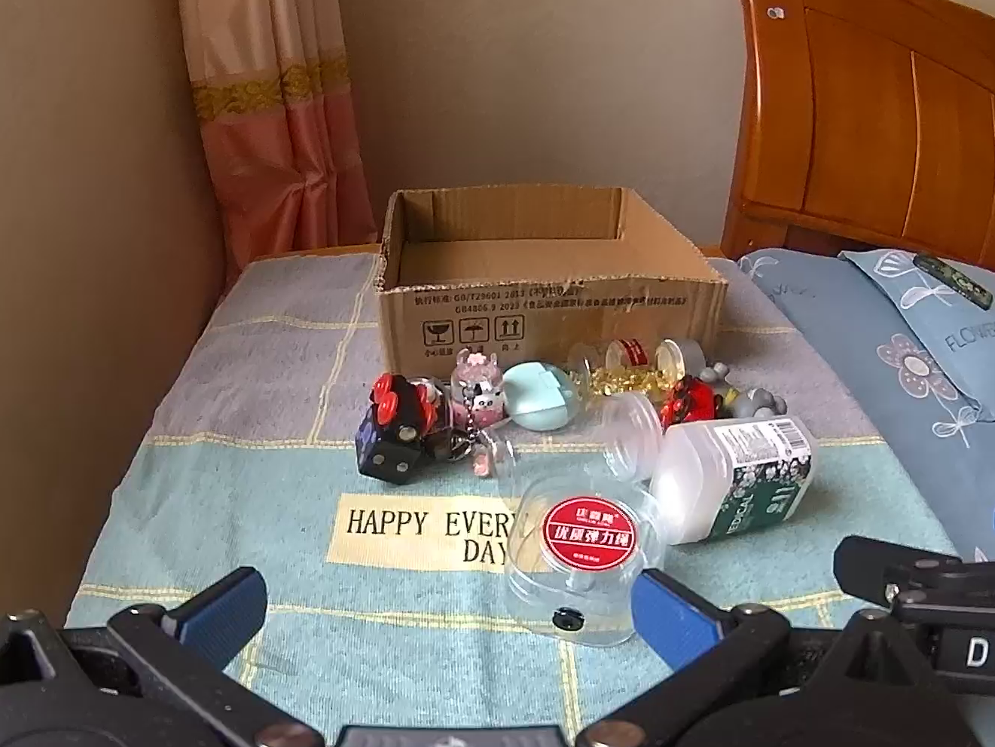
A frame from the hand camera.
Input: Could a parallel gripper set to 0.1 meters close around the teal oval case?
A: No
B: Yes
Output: B: Yes
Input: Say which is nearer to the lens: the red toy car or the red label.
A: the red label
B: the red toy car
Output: A: the red label
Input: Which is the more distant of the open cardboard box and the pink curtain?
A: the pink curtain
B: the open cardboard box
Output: A: the pink curtain
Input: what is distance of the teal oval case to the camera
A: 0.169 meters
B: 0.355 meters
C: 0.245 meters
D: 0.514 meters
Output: B: 0.355 meters
